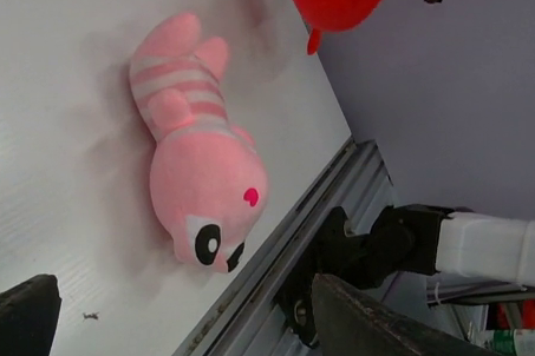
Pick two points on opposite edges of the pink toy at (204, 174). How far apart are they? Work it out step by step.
Actual size ≈ 19.5 cm
Edges: (159, 25), (233, 267)
Apparent size = √((233 − 159)² + (267 − 25)²) = 253 px
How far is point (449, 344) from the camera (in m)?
0.09
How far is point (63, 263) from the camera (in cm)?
31.1
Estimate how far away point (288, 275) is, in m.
0.50
